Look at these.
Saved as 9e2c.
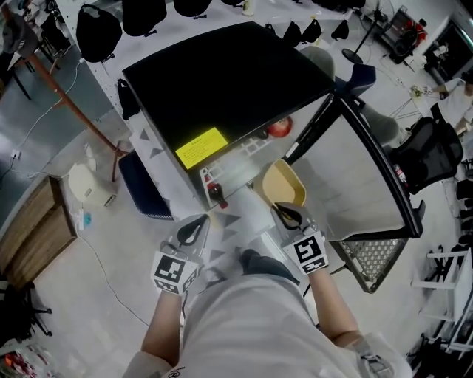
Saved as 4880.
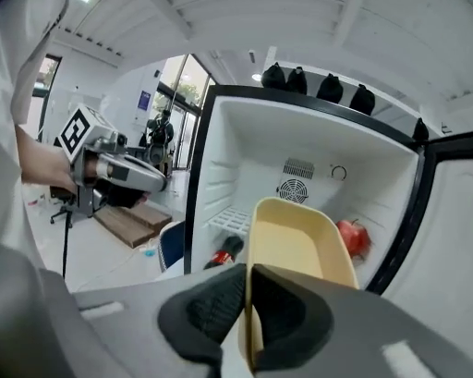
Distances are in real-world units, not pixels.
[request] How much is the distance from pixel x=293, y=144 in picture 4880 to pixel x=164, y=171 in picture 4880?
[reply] 371 cm.
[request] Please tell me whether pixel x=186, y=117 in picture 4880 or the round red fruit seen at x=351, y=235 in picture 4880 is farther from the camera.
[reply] Pixel x=186, y=117 in picture 4880.
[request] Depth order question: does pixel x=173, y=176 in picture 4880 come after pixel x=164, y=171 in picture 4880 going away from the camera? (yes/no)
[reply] Yes.
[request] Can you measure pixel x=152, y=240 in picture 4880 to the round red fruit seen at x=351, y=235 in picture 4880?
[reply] 206 cm.
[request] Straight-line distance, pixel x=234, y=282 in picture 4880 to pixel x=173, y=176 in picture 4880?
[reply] 457 cm.
